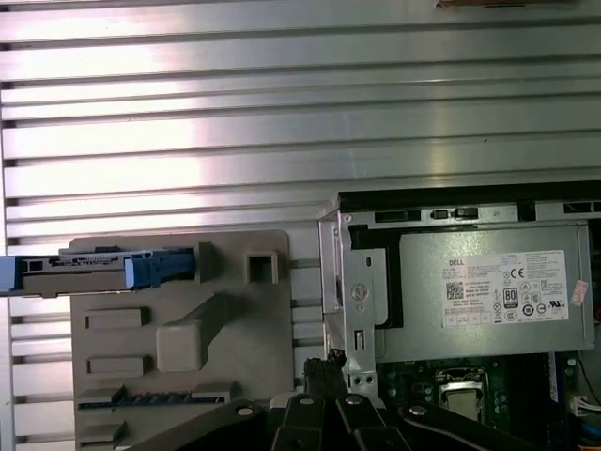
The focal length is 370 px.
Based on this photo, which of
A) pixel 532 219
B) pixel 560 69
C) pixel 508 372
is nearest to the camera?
pixel 532 219

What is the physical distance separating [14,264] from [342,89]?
31.5 centimetres

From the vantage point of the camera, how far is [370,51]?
0.382m

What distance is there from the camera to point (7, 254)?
14.64 inches

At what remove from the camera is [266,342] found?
370mm

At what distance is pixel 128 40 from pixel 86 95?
0.230 ft

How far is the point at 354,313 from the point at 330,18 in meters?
0.317

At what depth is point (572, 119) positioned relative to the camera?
386 millimetres

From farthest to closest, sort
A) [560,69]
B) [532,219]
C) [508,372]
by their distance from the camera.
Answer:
1. [560,69]
2. [508,372]
3. [532,219]

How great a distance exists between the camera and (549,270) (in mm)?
223

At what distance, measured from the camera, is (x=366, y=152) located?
1.250 ft

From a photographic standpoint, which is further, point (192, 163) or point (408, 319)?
point (192, 163)

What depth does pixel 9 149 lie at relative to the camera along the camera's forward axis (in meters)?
0.374

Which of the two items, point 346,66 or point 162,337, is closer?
point 162,337

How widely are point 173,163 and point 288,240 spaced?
0.461ft

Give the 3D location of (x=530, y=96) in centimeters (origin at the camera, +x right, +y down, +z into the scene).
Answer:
(24.1, -14.0, 38.6)

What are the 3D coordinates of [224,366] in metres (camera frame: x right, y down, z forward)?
(-0.075, 0.136, 0.368)

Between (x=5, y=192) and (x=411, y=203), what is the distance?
0.400m

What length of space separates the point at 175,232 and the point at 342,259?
0.226m

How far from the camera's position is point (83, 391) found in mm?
362

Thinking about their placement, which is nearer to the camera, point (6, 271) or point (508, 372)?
point (6, 271)

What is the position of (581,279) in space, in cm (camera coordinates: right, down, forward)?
(17.1, 3.0, 22.3)

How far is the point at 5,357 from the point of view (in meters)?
0.369
